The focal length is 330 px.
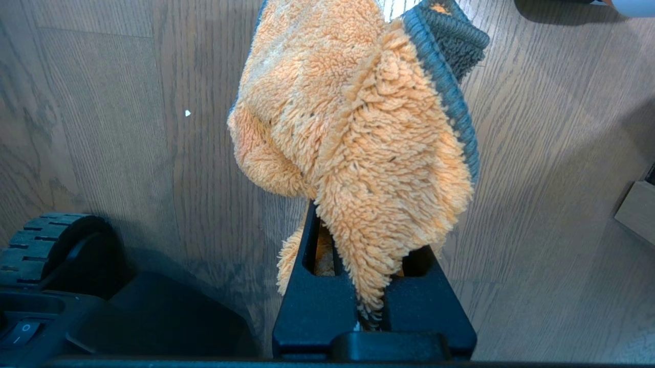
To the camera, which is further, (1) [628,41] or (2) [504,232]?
(2) [504,232]

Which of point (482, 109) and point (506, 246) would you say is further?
point (506, 246)

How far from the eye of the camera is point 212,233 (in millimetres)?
477

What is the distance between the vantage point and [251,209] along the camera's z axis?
459 mm

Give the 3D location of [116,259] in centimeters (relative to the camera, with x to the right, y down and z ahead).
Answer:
(-32.0, 11.0, 49.0)

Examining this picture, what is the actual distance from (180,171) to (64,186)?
0.170 m

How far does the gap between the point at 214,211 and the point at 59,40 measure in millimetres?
268

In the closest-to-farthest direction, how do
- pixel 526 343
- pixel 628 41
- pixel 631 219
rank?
pixel 628 41 < pixel 631 219 < pixel 526 343

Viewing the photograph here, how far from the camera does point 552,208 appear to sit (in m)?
0.436

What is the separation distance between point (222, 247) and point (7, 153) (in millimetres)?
306

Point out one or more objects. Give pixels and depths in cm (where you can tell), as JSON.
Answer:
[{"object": "floor", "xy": [102, 127], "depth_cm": 41.1}, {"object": "fluffy orange cloth", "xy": [353, 127]}, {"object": "wheel", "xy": [50, 240]}]

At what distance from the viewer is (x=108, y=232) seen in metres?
0.461

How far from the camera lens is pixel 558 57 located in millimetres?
363

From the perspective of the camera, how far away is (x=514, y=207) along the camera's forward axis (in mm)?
436

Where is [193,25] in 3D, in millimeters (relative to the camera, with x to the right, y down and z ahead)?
(-148, -179, 357)

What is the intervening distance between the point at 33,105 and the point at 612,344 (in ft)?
3.030

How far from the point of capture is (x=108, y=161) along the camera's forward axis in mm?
432

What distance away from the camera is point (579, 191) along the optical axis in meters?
0.427
